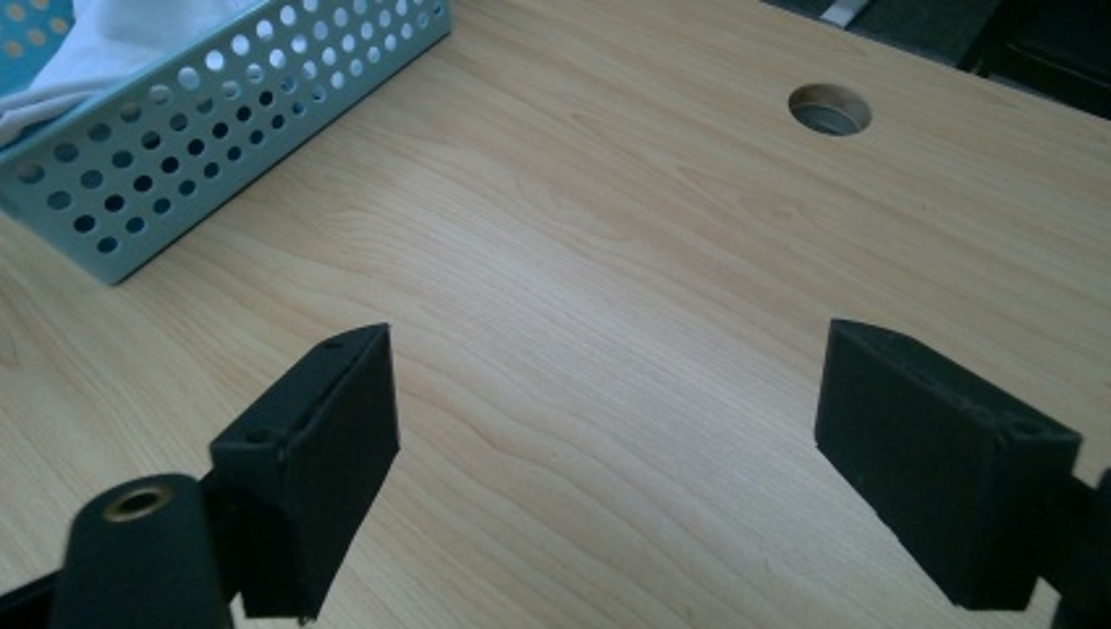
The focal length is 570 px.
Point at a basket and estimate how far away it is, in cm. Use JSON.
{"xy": [129, 169], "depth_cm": 25.9}
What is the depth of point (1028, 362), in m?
0.255
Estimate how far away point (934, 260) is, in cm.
28.7
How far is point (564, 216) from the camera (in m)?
0.306
